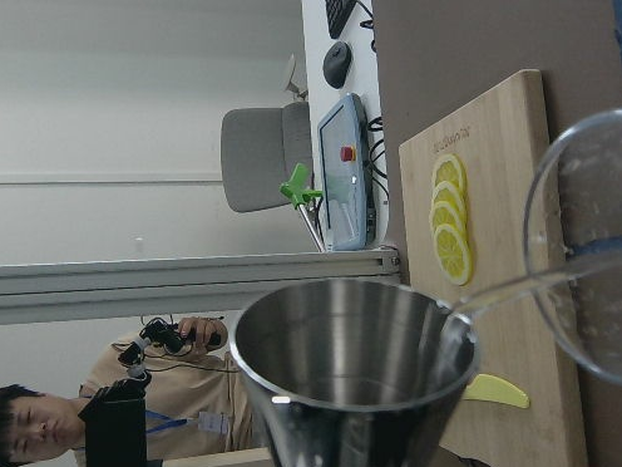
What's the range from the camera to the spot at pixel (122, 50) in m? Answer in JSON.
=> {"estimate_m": 2.66}
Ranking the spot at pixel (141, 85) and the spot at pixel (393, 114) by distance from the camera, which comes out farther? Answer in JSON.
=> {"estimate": "spot at pixel (141, 85)"}
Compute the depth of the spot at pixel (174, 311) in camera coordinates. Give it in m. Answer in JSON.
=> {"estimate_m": 0.65}
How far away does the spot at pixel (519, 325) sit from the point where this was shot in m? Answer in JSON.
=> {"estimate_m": 0.47}
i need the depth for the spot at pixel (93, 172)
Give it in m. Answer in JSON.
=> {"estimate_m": 2.53}
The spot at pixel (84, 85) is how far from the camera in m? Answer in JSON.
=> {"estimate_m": 2.59}
